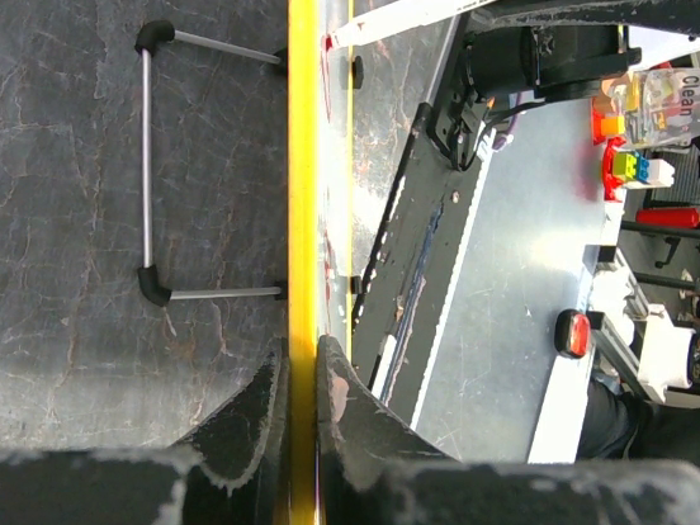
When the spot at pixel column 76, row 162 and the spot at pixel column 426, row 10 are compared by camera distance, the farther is the spot at pixel column 76, row 162.
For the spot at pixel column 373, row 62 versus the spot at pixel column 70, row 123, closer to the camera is the spot at pixel column 70, row 123.
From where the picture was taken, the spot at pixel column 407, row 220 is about 49.8 cm away.
